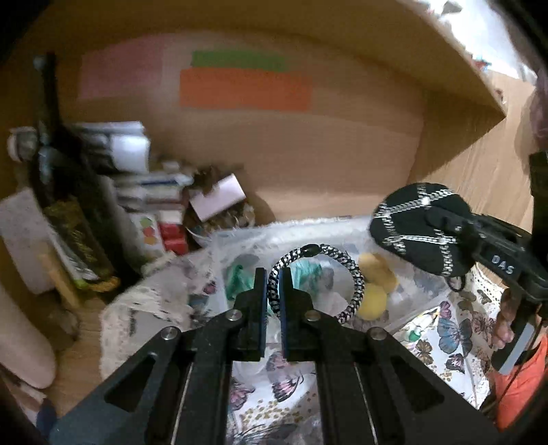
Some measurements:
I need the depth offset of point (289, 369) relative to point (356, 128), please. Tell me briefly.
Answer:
Roughly -0.183 metres.
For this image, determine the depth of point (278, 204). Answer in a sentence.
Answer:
Its depth is about 0.405 metres.
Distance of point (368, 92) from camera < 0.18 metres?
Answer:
no
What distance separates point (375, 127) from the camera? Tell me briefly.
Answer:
Close to 0.364 metres.
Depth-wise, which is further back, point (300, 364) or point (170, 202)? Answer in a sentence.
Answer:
Point (170, 202) is more distant.
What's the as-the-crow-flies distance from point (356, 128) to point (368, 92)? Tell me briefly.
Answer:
About 0.080 metres apart.
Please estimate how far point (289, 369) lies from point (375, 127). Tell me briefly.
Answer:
Just about 0.435 metres.
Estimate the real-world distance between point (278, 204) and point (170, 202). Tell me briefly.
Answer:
roughly 0.222 metres
